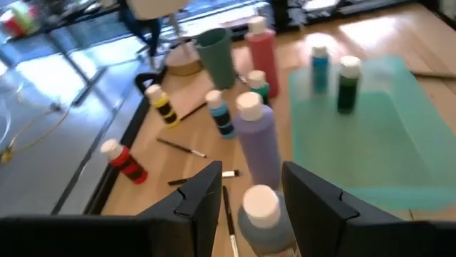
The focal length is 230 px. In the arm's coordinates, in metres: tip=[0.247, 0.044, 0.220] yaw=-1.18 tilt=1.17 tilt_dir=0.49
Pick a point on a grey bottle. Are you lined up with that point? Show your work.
Grey bottle: pixel (263, 213)
Where the gripper would land if lowered vertically: (273, 245)
Offset right in the image ≈ -0.003 m
Offset up in the image ≈ 0.013 m
Image right, in the arm's axes = (cos(yaw), sin(yaw)) = (cos(-1.18), sin(-1.18)) = (0.381, -0.925)
Image up, in the arm's axes = (-sin(yaw), cos(yaw)) = (0.925, 0.381)
Move = offset right · image right + offset up · image up = -0.003 · (0.381, -0.925) + 0.013 · (0.925, 0.381) = (0.011, 0.008) m
New position = tip + move = (0.247, 0.044) + (0.011, 0.008) = (0.258, 0.052) m
Length of the move = √(0.011² + 0.008²) = 0.014 m
Lined up (within 0.02 m)? 0.014 < 0.02, so yes
